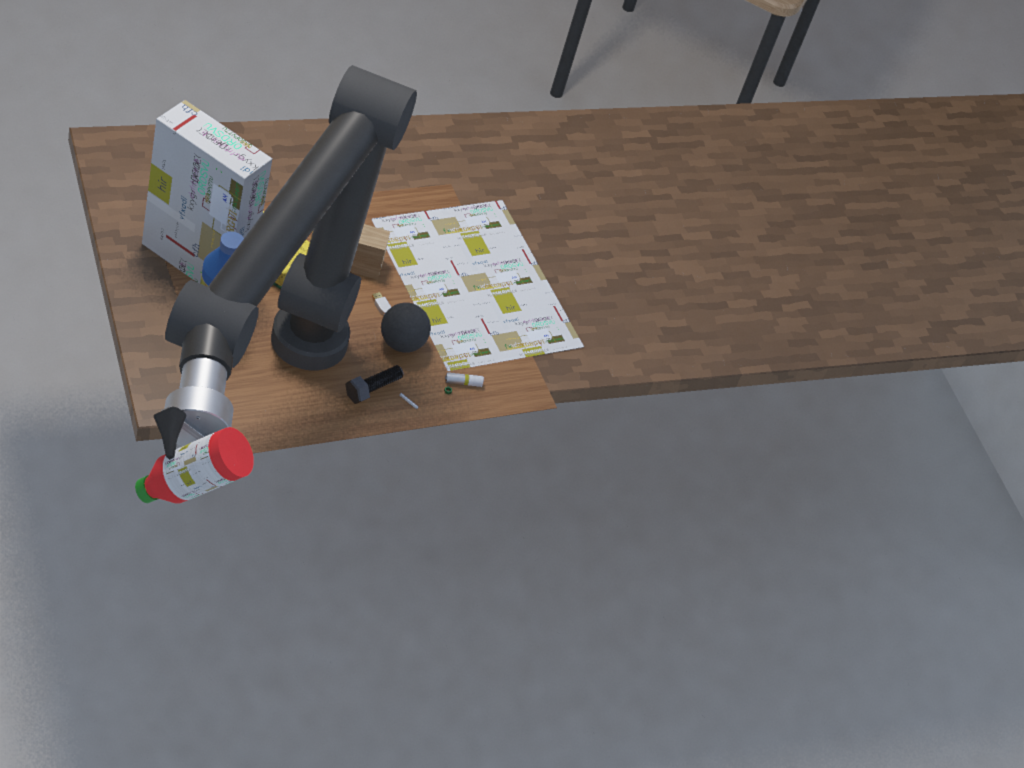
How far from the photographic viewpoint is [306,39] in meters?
4.196

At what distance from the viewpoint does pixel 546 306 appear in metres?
2.854

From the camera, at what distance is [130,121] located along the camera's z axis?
391.7cm

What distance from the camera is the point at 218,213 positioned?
2.627m

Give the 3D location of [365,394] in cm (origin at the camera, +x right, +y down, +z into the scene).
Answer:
(-19.3, 1.4, 264.3)

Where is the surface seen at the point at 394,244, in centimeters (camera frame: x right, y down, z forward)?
(-16.8, -19.9, 286.9)

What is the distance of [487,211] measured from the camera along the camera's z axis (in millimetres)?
2957

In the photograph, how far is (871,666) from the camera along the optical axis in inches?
135.18

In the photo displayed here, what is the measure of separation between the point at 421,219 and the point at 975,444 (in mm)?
1421

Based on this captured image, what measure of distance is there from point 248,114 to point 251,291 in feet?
5.539

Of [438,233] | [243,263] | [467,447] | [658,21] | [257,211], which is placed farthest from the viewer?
[658,21]

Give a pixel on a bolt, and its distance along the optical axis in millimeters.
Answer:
(371, 383), 2655 millimeters

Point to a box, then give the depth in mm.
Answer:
[200, 187], 2619 mm

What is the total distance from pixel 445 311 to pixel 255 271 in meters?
0.469

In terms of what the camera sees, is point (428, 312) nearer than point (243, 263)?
No

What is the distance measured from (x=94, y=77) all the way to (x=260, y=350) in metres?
1.495

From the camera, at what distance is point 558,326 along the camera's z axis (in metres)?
2.833

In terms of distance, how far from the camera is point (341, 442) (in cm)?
350.3
